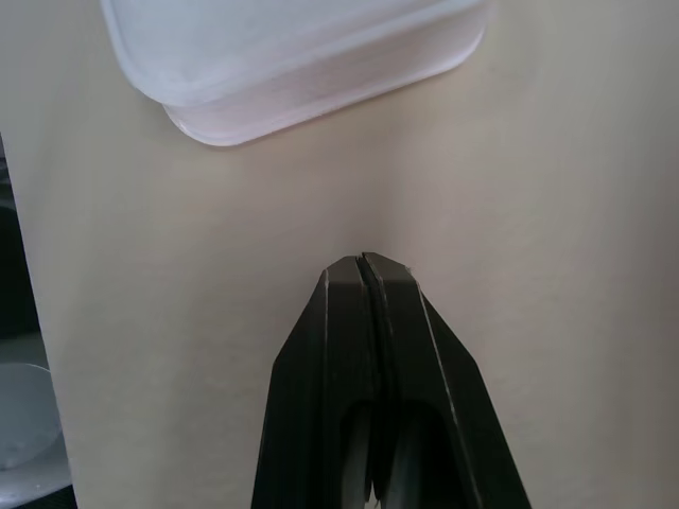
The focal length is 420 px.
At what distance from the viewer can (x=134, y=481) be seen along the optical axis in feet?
0.319

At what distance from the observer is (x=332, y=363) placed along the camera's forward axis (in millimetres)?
59

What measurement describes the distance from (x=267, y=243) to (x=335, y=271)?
0.033 metres

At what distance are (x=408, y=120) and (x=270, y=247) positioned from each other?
0.162 feet

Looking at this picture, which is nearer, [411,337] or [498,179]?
[411,337]

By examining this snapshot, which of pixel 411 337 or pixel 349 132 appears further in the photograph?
pixel 349 132

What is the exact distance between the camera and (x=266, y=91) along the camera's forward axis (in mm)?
107

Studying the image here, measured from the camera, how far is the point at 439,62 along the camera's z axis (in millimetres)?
111

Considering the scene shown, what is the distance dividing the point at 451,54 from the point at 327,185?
4.8cm

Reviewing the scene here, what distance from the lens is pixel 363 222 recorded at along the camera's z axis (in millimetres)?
107

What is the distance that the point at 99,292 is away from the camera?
0.111m

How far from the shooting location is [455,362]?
0.062m

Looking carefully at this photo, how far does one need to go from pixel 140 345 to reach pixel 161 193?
0.041 m

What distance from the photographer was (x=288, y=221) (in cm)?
10.9

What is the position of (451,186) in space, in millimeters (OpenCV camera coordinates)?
(30, -17, 106)

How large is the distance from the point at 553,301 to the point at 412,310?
0.049m

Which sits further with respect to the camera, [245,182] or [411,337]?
[245,182]

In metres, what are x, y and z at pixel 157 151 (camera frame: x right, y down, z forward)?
(-0.049, -0.029, 0.116)

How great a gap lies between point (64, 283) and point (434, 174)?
102 mm

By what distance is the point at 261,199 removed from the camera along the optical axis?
111 millimetres

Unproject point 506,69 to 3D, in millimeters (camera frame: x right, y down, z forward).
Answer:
(48, -51, 115)
